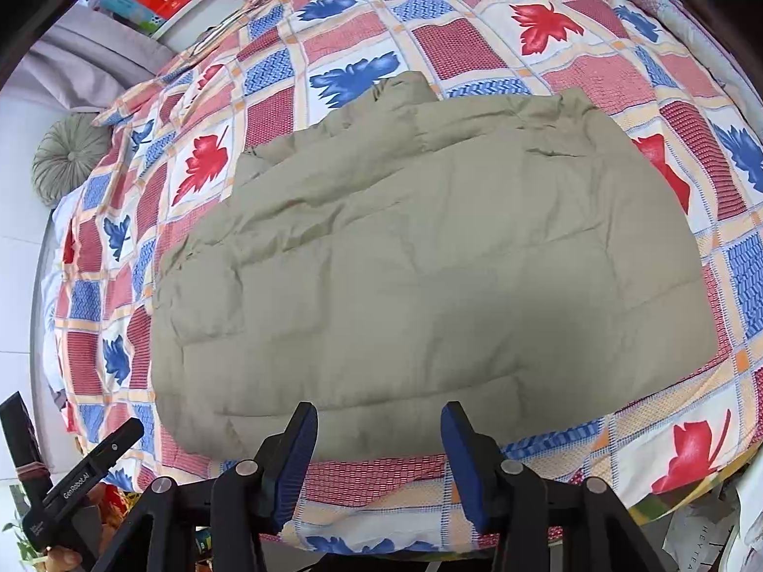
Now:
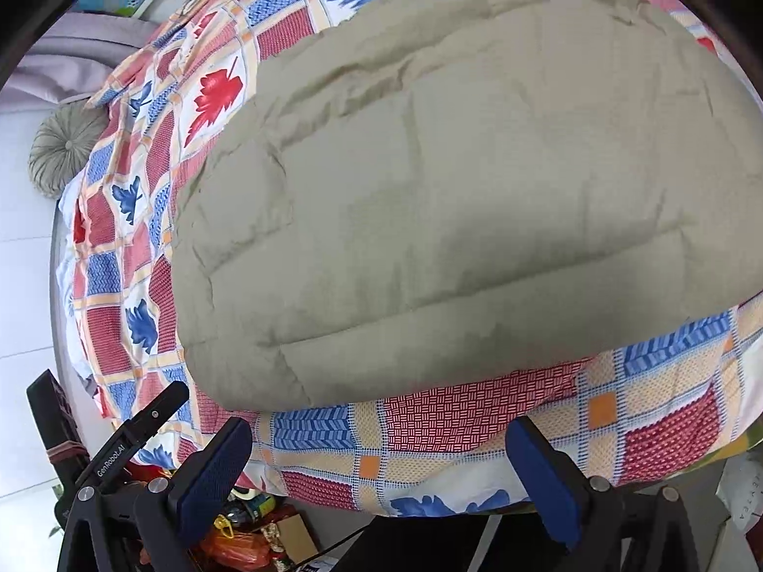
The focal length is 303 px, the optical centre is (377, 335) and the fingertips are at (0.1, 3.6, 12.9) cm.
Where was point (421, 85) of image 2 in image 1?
[342, 237]
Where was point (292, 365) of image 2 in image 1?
[237, 431]
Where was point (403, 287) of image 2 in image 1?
[306, 397]
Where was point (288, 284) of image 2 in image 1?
[237, 375]
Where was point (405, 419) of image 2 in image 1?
[317, 478]
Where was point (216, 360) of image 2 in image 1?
[183, 413]
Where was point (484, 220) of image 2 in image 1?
[358, 362]
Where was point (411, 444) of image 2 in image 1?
[321, 497]
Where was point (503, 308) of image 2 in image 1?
[365, 421]
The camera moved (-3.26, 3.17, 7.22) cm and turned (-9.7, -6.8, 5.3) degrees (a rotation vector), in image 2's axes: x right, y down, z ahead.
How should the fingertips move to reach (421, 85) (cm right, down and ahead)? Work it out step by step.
In image 1: (342, 237)
Lens distortion: too large to triangulate
Estimated depth: about 11.9 cm
Right of the camera: about 2.3 cm
Down from the camera: about -13.3 cm
From the fingertips = (right, down, depth) - fingertips = (2.3, -13.3, 11.9) - (0.1, 3.6, 12.9) = (2.2, -16.9, -1.0) cm
Between the fingers? no
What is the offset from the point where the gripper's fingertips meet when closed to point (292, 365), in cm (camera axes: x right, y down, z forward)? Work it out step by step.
In image 1: (237, 431)
Lens distortion: too large to triangulate
Estimated depth: about 18.0 cm
Right of the camera: about -5.3 cm
Down from the camera: about 1.9 cm
From the fingertips = (right, down, depth) - fingertips = (-5.3, 1.9, 18.0) - (0.1, 3.6, 12.9) = (-5.4, -1.7, 5.1) cm
Between the fingers? no
